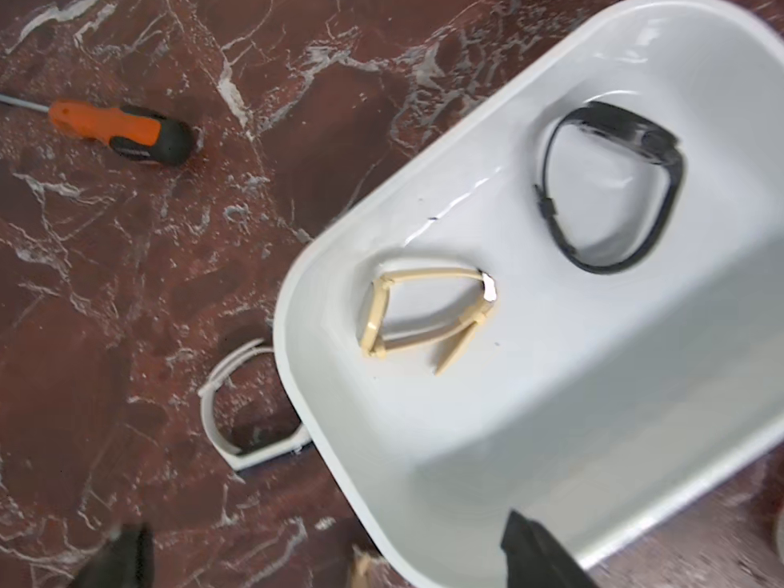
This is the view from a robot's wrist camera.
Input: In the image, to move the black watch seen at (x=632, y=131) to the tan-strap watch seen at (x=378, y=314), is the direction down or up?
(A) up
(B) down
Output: B
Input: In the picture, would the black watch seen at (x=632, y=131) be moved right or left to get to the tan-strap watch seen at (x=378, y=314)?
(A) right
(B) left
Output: B
